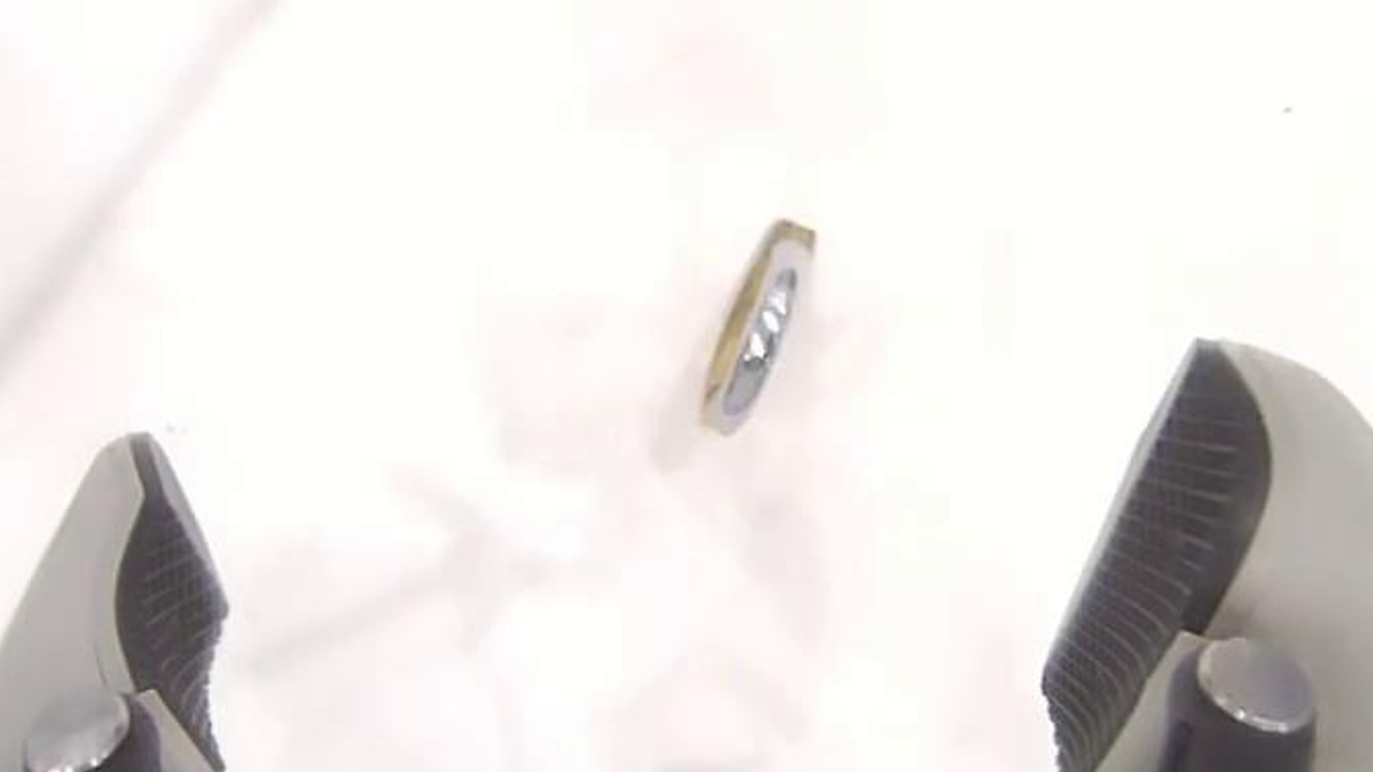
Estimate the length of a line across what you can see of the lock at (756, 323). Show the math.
True span ≈ 5.1 cm
Opposite edges: (714, 432), (796, 224)
Span in the image = √((796 − 714)² + (432 − 224)²) = 224 px
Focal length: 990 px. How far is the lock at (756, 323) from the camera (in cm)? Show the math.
Depth = focal length × true span ÷ span in the image = 990 × 5.1 ÷ 224 = 22.5 cm
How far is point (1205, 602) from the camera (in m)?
0.080
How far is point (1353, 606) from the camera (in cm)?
7.6
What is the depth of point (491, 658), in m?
0.243
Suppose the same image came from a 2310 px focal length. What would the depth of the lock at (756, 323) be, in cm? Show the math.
Depth = focal length × true span ÷ span in the image = 2310 × 5.1 ÷ 224 = 52.6 cm
